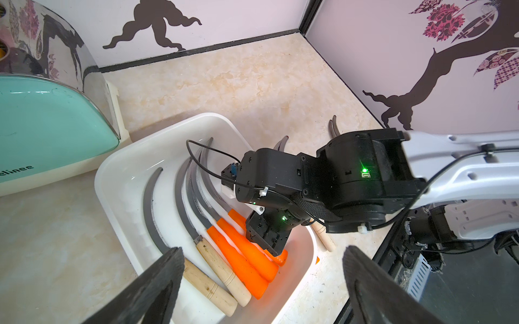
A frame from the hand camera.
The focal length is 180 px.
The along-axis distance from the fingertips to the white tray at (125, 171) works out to 221 mm.
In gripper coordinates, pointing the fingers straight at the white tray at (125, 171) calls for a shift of 249 mm left and 87 mm down.
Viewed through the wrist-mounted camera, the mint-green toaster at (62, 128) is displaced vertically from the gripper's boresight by 6 mm up.
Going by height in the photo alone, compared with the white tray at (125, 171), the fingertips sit lower.
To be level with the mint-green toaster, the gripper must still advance 171 mm.
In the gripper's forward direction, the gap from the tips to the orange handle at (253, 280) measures 127 mm.
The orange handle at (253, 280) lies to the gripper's left.
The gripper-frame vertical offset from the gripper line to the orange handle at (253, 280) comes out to 238 mm down.
